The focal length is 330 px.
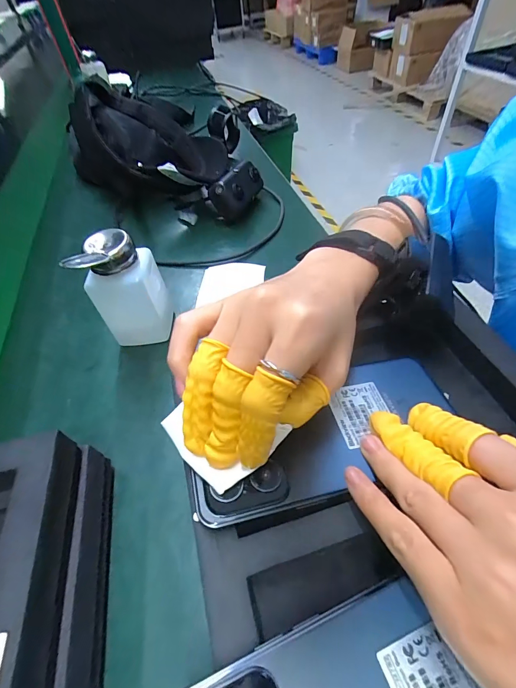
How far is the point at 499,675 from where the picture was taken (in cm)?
9.6

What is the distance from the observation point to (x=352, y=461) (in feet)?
0.592

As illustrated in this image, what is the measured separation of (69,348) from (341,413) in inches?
10.79

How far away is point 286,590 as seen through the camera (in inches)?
6.61

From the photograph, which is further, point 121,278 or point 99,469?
point 121,278

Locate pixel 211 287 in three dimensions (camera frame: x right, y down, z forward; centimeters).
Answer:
(-5.8, -7.0, 41.0)

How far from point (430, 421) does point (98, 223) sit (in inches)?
18.94

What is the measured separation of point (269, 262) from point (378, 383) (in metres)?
0.229

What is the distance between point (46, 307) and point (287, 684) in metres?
0.401

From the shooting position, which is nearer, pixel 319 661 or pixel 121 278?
pixel 319 661

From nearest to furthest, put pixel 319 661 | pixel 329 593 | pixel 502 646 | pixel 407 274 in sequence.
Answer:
1. pixel 502 646
2. pixel 319 661
3. pixel 329 593
4. pixel 407 274

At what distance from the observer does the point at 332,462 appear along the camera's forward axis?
181mm

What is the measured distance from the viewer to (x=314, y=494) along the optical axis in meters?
0.167

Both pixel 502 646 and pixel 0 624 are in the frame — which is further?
pixel 0 624

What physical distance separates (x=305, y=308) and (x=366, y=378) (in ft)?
0.319

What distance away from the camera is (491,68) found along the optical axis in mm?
1523

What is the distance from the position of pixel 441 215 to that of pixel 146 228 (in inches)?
14.91

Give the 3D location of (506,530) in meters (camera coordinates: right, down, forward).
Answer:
(0.082, 0.061, 0.108)

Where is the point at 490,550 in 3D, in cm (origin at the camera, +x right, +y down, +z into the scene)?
(7.7, 6.8, 10.9)

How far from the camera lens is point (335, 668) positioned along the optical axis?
0.412 ft

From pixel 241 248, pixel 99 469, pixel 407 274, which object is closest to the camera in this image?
pixel 407 274

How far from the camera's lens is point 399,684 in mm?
124

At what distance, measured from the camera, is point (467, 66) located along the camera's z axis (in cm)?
166.5
